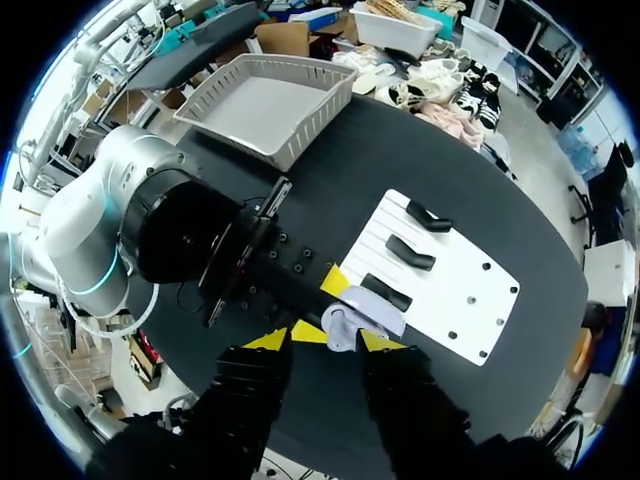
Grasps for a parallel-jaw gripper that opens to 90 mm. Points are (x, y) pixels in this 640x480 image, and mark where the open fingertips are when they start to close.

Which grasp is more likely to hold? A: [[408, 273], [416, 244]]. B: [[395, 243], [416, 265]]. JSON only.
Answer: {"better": "A", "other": "too_narrow"}

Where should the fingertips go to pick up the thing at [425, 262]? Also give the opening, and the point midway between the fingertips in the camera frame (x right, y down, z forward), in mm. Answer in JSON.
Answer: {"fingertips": [[398, 268], [412, 242]], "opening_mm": 43, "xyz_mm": [113, 6, 276]}

